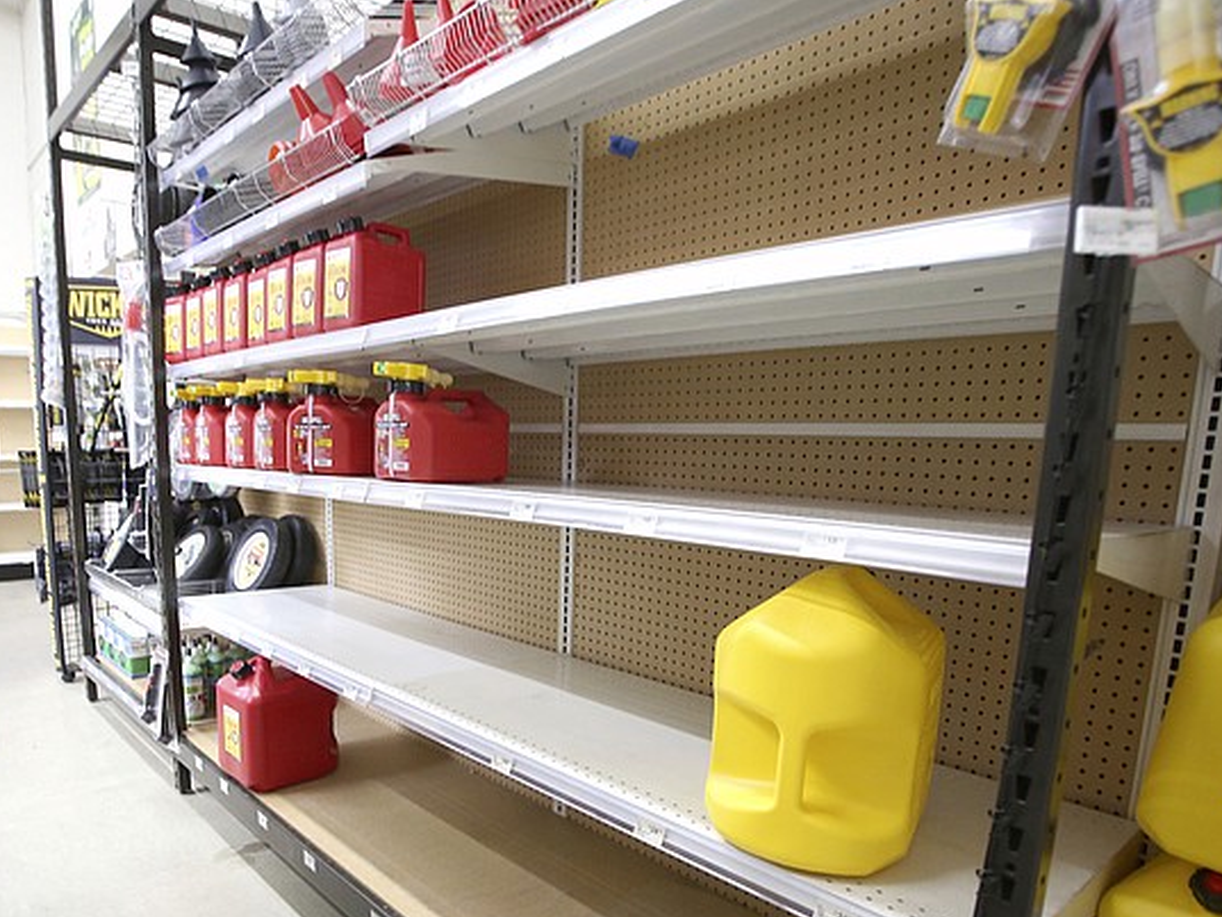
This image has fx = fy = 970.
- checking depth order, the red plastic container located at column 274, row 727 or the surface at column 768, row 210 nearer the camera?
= surface at column 768, row 210
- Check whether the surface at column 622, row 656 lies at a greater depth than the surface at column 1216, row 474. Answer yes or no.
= yes
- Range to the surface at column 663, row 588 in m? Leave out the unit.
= 1.57
